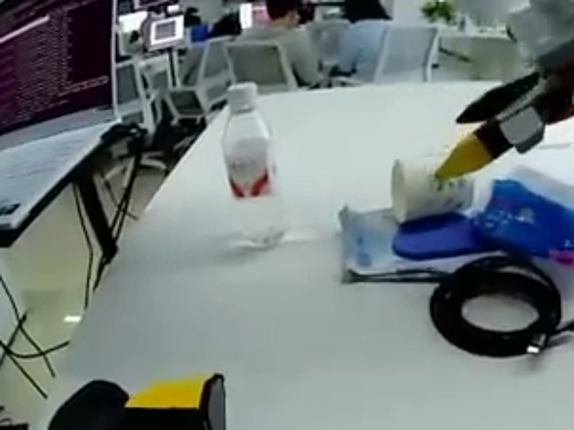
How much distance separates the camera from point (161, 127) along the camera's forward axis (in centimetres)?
301.4

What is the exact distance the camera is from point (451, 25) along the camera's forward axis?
10.259ft

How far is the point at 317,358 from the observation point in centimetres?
30.8

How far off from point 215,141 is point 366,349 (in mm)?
657

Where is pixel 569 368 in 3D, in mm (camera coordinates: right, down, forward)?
(202, 121, 231)

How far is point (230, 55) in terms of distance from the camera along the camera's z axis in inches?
90.56

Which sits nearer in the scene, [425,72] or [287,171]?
[287,171]

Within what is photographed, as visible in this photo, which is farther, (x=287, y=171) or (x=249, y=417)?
(x=287, y=171)

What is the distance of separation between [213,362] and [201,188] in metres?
0.365

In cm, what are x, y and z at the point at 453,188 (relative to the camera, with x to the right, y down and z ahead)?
(17.7, -2.9, 40.2)

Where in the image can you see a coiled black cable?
(502, 305)

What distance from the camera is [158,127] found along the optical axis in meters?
2.938

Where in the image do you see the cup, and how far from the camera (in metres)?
[423,188], 0.405 metres

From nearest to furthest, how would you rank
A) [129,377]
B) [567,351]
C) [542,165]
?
[567,351] → [129,377] → [542,165]

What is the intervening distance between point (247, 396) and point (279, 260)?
176 mm

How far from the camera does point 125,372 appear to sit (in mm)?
327

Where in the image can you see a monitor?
(55, 46)

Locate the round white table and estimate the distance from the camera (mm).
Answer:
[358, 408], 259 mm

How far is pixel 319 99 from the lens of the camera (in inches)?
41.79

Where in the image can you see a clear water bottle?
(245, 165)

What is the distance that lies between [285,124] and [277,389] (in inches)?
27.34

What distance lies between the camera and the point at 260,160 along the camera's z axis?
417mm
